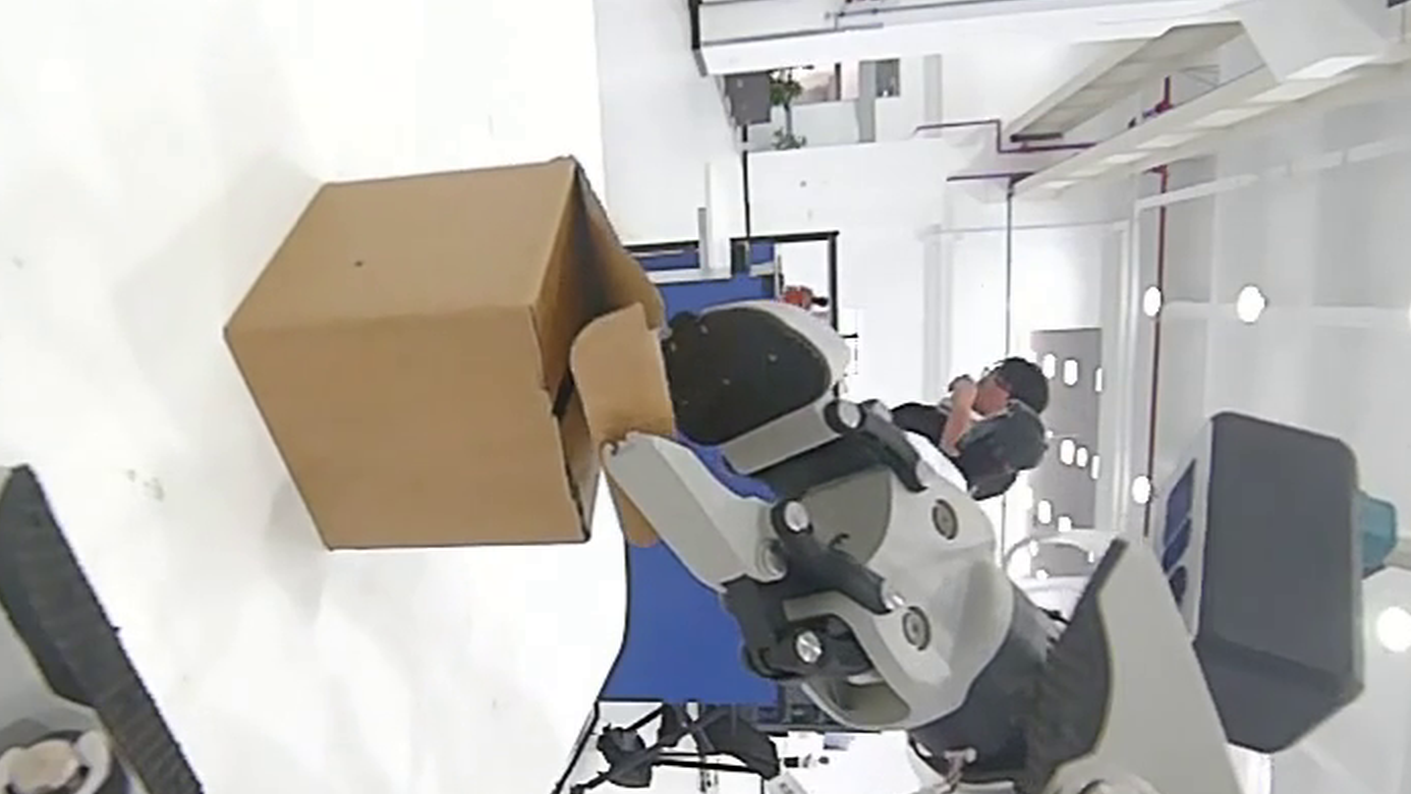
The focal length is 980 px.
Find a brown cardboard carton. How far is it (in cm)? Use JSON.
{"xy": [446, 345], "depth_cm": 23.4}
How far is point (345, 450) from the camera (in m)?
0.26
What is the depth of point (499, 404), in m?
0.24
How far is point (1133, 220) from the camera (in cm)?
610.9
